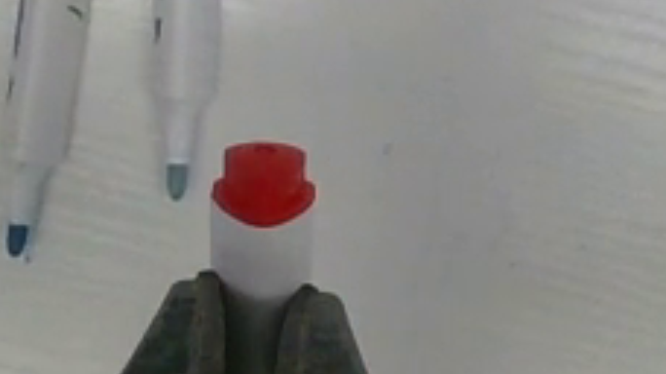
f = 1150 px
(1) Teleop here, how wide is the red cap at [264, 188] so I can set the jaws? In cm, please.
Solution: 1.2 cm
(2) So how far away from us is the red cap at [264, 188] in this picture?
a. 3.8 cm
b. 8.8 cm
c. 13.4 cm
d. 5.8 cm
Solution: c
